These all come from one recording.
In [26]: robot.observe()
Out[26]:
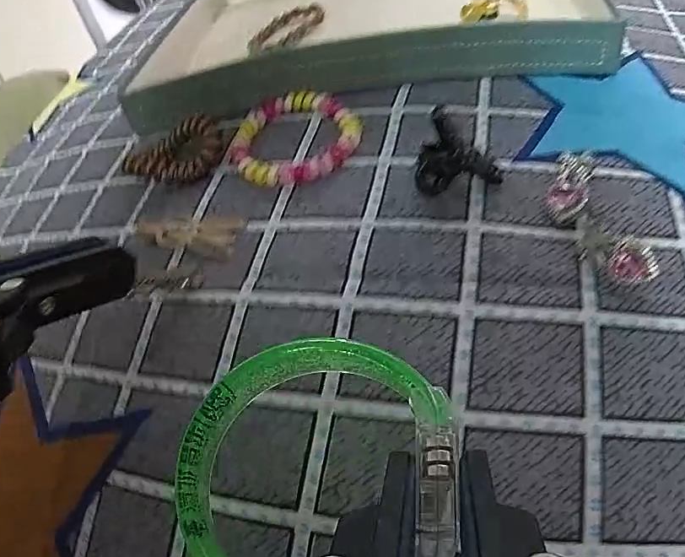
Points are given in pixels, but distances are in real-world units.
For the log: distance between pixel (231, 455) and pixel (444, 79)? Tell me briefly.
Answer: Straight line: 215 mm.
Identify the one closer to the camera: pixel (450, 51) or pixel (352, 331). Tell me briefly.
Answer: Pixel (352, 331).
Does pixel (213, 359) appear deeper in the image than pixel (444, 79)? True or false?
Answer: False.
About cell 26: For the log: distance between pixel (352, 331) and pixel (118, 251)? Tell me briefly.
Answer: Best guess: 88 mm.
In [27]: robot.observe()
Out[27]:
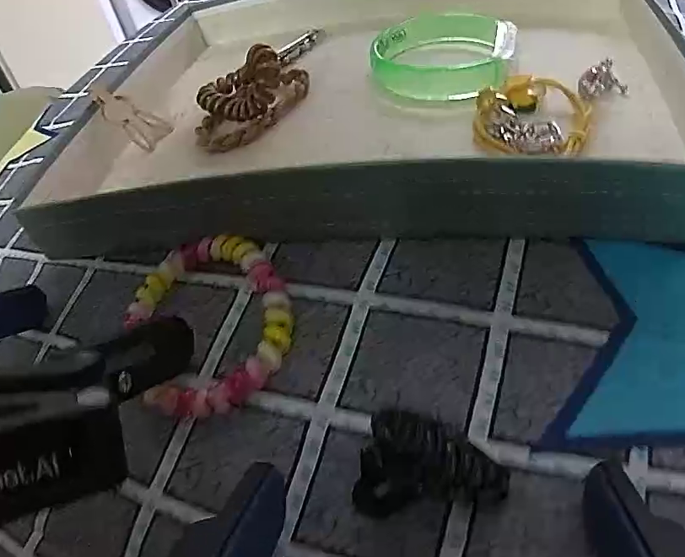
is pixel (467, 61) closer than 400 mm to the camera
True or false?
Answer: True.
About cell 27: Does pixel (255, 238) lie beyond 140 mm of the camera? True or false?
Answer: True.
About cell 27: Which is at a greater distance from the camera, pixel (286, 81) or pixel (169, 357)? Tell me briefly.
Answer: It would be pixel (286, 81).
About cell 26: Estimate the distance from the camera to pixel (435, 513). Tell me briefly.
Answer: Estimated at 110 mm.
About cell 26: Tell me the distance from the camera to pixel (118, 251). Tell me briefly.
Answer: Depth: 170 mm.
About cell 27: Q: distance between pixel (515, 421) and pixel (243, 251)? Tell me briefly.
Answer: About 106 mm apart.
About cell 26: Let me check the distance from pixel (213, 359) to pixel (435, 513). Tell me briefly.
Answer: About 109 mm.
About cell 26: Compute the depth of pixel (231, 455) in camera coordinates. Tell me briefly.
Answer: About 166 mm from the camera.
